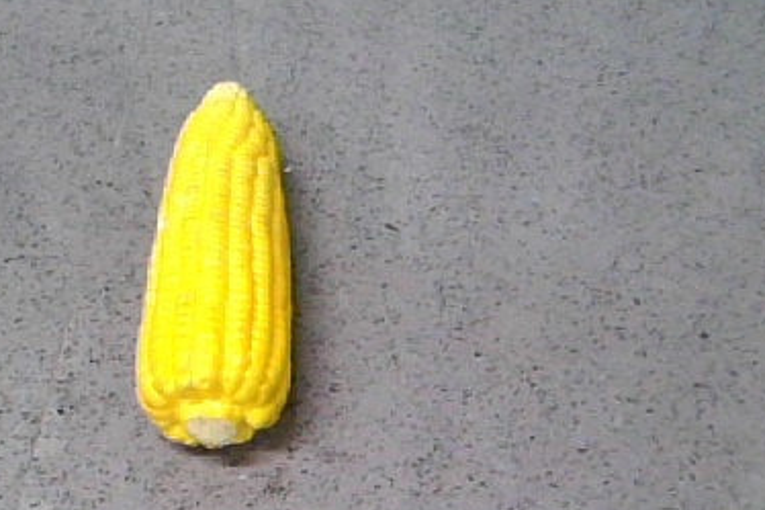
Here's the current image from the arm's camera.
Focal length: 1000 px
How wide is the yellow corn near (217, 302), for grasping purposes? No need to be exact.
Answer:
0.05 m
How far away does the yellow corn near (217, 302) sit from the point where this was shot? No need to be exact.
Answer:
0.33 m
